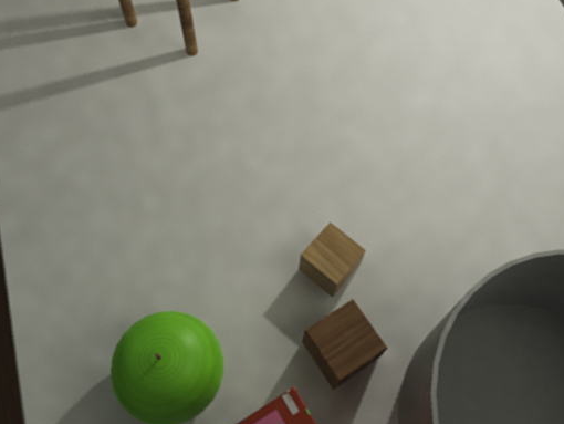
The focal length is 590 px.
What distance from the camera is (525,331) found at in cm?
47.0

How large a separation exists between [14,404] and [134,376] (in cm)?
108.0

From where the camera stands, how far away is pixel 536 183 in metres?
0.53

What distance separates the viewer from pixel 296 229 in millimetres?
506

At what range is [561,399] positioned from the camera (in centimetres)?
44.9

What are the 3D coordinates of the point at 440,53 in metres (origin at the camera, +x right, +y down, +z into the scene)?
(0.159, -0.159, 0.586)

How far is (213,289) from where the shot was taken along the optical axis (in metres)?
0.48

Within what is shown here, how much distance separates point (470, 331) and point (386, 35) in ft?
1.00

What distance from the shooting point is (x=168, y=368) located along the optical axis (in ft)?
1.27

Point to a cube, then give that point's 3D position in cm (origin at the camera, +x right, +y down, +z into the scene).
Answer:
[343, 343], at (4.4, 9.4, 42.5)

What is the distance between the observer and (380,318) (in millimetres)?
476

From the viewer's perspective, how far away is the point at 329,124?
55.0cm

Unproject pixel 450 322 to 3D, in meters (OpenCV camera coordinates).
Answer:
(0.103, 0.067, 0.359)

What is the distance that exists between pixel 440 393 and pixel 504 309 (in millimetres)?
88

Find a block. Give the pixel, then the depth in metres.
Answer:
(331, 259), 0.457 metres
